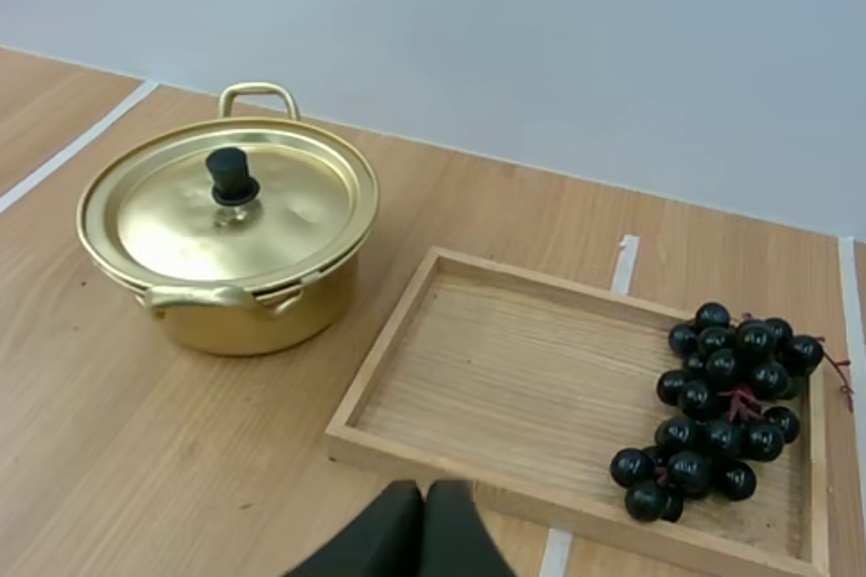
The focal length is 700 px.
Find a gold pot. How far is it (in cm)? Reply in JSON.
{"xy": [233, 221], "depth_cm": 39.4}
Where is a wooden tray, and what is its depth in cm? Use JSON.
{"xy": [504, 378], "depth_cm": 41.5}
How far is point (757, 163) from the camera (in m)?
0.523
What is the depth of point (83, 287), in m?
0.451
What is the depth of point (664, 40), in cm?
47.5
